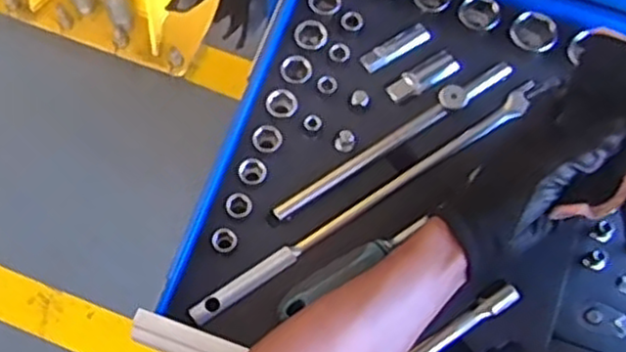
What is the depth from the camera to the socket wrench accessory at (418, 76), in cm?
61.8
